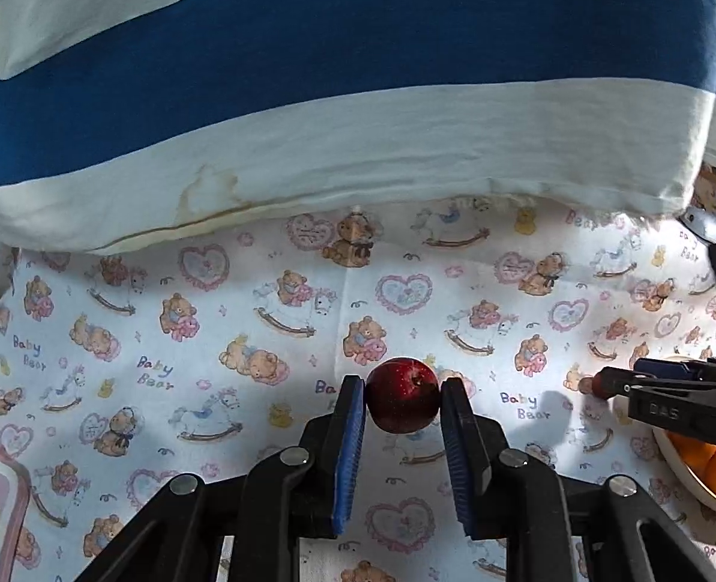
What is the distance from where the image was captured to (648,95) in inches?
3.10

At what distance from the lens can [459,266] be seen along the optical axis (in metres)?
0.23

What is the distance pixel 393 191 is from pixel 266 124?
5.6cm

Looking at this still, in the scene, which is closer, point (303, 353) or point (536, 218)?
point (536, 218)

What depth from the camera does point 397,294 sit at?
0.784 ft

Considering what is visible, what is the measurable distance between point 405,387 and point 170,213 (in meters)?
0.12

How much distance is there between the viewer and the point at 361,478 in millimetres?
185

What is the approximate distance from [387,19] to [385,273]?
0.15 m

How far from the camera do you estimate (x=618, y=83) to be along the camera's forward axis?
84 millimetres

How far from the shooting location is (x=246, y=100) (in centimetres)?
12.3

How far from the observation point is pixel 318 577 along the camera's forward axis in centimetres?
13.4

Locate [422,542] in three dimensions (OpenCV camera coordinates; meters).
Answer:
(0.029, 0.129, 0.154)

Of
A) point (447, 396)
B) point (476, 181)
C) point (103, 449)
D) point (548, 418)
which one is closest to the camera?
point (447, 396)

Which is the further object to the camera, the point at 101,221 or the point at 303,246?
the point at 303,246

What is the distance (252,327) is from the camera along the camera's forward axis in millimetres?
243

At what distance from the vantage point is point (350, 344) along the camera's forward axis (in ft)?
0.82

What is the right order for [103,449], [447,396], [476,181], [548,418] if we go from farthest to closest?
[548,418] > [103,449] > [476,181] > [447,396]

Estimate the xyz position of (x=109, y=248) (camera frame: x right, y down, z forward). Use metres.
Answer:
(-0.112, -0.018, 0.137)

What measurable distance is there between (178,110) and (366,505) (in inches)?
8.09

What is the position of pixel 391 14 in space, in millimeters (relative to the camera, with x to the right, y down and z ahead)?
(9, -101, 107)

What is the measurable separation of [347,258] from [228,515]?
174mm

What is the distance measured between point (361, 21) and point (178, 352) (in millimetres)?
228
